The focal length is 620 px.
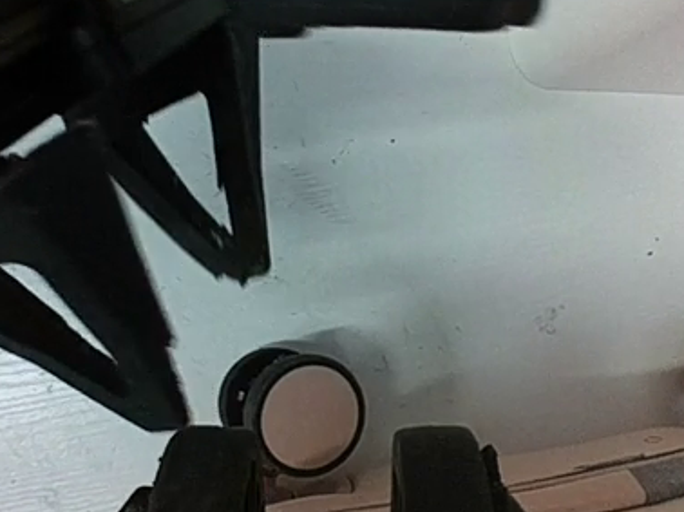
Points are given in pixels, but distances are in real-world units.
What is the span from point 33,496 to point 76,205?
25.1 centimetres

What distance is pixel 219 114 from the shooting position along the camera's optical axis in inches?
6.46

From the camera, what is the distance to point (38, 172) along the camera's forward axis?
87mm

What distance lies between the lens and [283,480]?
0.258 metres

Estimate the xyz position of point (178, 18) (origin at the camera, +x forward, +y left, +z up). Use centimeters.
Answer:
(12.9, 3.7, 5.3)

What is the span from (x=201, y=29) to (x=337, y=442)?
186 millimetres

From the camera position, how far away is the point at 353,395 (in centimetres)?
26.8

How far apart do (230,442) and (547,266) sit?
0.288 meters

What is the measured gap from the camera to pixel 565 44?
304 mm

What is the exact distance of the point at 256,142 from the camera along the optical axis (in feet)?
0.556

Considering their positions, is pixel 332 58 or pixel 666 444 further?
pixel 332 58

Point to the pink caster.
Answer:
(310, 418)

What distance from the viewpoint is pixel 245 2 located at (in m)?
0.093

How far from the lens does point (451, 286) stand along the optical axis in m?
0.329

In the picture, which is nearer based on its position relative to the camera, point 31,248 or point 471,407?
point 31,248

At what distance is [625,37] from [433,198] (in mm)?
132

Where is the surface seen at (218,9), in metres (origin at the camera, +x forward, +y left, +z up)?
(0.140, 0.030, 0.059)

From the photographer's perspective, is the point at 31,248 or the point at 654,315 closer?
the point at 31,248
